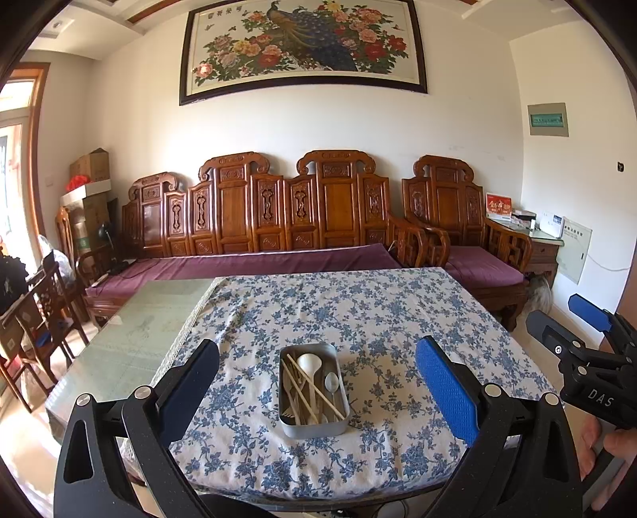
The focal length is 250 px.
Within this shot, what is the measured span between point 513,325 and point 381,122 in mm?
1656

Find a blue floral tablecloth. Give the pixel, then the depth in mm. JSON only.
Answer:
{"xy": [358, 311], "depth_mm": 740}

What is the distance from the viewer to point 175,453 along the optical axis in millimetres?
300

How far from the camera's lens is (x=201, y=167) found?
1.48 metres

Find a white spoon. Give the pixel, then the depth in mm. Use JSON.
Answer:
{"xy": [309, 365], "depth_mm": 490}

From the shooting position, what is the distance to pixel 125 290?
3.645 ft

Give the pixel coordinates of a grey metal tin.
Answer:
(313,423)

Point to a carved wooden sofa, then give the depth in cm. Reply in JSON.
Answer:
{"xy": [279, 223], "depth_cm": 158.7}

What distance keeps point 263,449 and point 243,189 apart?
1.53 meters

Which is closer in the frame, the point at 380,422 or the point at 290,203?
the point at 380,422

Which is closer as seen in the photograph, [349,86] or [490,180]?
[349,86]

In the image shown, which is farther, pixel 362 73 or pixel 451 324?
pixel 362 73

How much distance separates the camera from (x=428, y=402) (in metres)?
0.42

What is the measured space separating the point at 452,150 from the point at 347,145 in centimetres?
81.8

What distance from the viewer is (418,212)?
1.58 m

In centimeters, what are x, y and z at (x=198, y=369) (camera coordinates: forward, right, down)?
(9.2, -5.2, 4.3)

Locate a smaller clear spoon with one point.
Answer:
[331, 383]

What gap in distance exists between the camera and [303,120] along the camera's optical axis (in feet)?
4.69

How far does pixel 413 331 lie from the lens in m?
0.63

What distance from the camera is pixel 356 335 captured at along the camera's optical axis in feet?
2.09

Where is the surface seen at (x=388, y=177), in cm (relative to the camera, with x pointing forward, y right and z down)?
(155.4, 48.3, -64.1)

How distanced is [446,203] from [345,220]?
2.516ft

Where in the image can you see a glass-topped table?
(131,331)
